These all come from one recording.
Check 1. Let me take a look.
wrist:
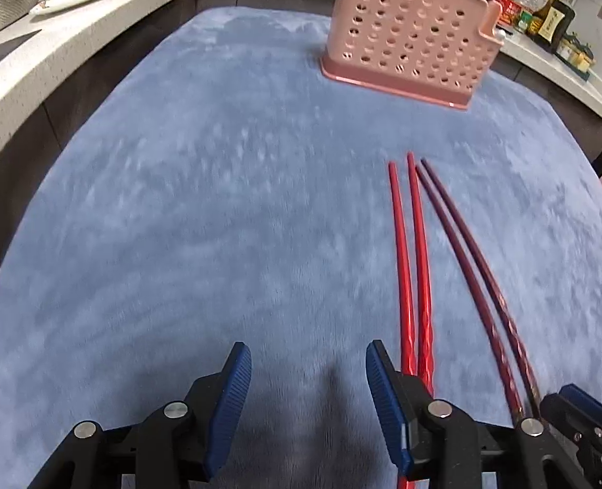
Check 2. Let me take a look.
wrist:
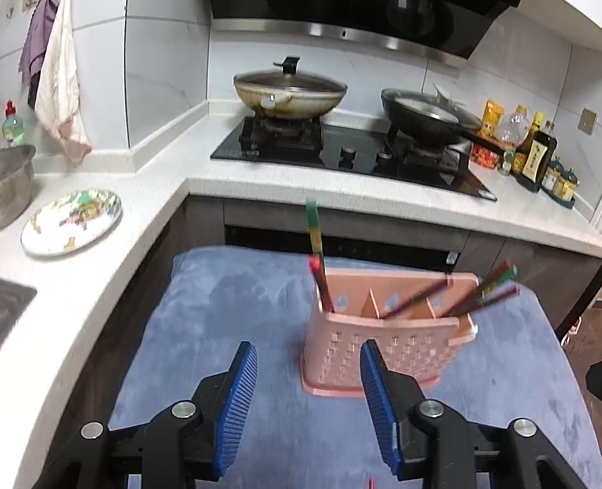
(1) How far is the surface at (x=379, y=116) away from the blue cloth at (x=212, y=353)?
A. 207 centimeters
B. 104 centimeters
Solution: B.
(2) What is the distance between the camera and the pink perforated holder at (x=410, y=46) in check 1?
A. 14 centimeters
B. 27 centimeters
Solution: B.
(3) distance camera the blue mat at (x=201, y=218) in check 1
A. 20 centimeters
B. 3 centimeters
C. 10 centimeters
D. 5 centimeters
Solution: A.
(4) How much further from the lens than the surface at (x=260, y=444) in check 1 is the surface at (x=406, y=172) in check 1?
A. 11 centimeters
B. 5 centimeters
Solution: A.
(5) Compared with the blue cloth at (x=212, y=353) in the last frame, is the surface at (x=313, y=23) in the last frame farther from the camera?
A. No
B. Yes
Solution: B.
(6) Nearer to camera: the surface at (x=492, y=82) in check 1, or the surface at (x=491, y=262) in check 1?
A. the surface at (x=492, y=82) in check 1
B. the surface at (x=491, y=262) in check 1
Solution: B.
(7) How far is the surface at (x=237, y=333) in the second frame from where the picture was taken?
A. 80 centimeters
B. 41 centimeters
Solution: B.
